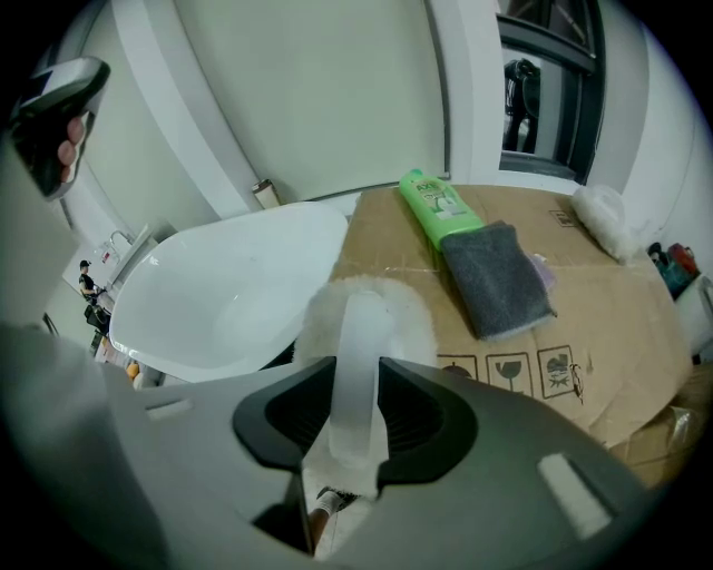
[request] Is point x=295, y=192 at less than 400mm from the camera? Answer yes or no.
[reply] no
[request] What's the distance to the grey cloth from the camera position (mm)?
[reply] 154mm
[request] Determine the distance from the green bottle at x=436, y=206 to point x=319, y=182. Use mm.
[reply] 578mm
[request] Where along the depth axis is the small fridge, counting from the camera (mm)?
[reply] I can't answer that: there isn't a small fridge in the photo.
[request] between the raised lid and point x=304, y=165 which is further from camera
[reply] This photo doesn't show any raised lid.
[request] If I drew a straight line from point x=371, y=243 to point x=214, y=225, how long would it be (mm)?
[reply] 818mm
